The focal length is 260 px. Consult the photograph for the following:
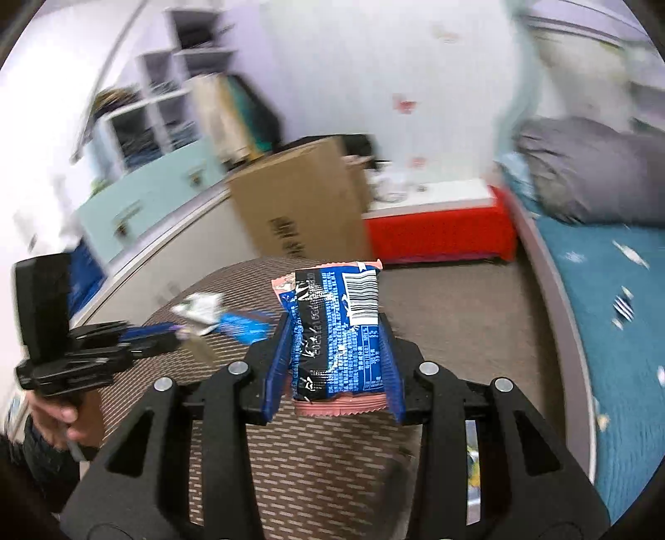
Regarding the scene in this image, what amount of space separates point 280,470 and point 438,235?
1.259m

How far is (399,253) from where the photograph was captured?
1.383 meters

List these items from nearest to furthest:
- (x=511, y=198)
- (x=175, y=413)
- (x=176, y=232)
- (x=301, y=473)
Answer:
(x=175, y=413)
(x=301, y=473)
(x=176, y=232)
(x=511, y=198)

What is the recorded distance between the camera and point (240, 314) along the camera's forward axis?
35.6 centimetres

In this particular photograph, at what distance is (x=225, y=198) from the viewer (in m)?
1.085

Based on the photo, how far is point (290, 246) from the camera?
1.138 metres

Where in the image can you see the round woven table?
(324,478)

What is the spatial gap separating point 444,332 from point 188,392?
1.138 m

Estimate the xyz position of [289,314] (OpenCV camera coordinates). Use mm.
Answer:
(-20, 26, 113)

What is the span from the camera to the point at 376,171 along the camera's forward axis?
4.412 feet

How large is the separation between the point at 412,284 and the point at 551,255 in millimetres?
803

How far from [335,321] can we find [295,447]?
166 millimetres

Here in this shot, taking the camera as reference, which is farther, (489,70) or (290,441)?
(489,70)

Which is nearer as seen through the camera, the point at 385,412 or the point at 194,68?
the point at 385,412

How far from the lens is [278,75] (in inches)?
49.84

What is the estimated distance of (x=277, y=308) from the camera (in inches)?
14.62

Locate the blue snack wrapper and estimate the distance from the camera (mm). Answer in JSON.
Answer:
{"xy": [333, 332], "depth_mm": 108}

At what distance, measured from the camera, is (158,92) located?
83.4 cm

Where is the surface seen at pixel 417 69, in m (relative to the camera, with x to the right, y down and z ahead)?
(0.457, -1.019, 1.073)
